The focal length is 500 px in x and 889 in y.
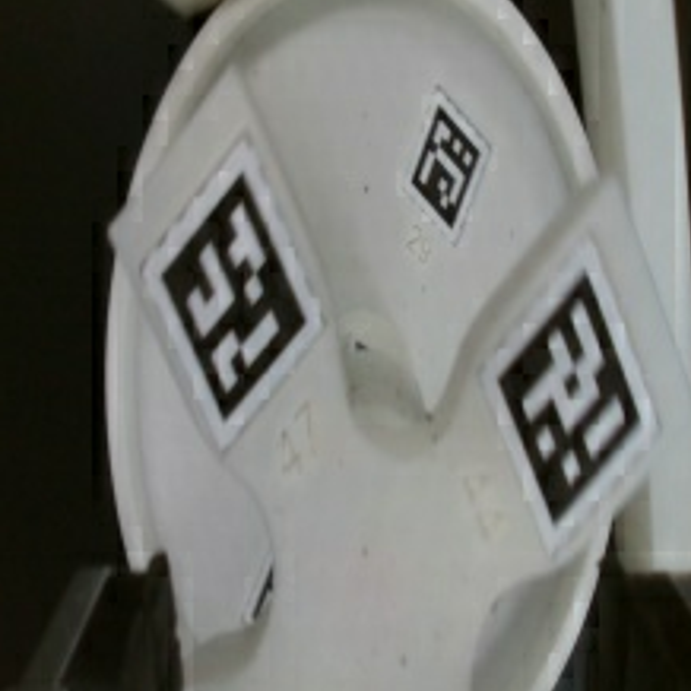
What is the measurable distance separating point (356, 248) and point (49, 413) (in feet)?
0.449

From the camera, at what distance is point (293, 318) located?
93mm

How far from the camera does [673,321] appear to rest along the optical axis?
7.01 inches

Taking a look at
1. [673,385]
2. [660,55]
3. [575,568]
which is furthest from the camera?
[575,568]

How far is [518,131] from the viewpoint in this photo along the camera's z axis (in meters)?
0.196

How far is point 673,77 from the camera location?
16.8 centimetres

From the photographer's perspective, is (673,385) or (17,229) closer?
(673,385)

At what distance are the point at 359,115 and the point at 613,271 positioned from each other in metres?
0.124

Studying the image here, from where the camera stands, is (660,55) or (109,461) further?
(109,461)

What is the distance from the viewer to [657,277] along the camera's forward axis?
0.580 feet

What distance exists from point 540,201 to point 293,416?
0.141 m

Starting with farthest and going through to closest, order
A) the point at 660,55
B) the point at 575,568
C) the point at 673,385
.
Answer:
the point at 575,568, the point at 660,55, the point at 673,385

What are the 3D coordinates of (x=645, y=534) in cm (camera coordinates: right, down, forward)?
(11.5, 4.1, 19.3)

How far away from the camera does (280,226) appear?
0.300 feet

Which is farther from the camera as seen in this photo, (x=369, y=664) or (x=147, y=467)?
(x=147, y=467)

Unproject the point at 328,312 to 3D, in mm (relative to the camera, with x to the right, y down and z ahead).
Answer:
(-3, -3, 93)

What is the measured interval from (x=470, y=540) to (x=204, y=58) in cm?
14.1

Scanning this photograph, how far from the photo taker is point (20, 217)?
20.9 cm

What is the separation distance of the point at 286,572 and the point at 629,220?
0.240 feet

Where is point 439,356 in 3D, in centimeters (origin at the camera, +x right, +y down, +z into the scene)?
(3.9, 0.3, 20.6)

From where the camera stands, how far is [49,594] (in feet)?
0.730

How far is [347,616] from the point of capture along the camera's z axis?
98 millimetres

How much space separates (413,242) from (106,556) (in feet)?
0.502
